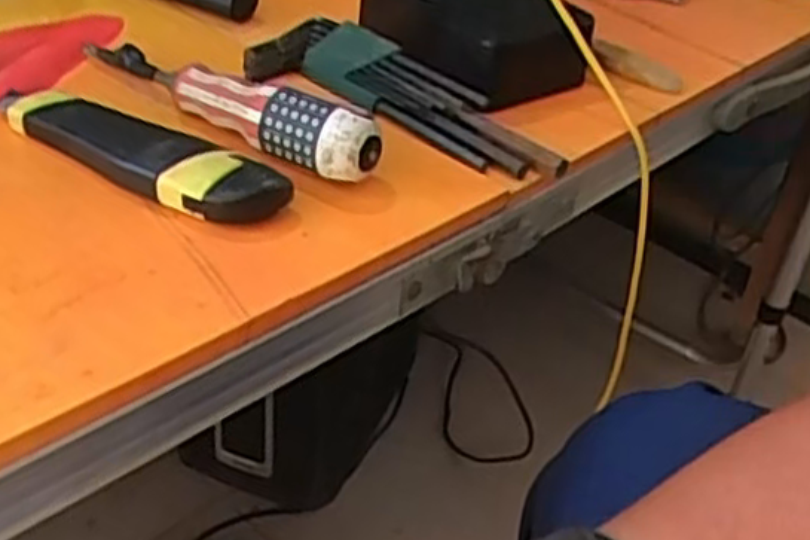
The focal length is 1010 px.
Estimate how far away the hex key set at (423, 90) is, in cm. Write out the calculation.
Edge pixels: (249, 47), (563, 171)
Physical span ≈ 17.3 cm
Span in pixels = √((563 − 249)² + (171 − 47)²) = 338 px
Distance = focal length × physical span / span in pixels = 1010 × 17.3 / 338 = 51.7 cm
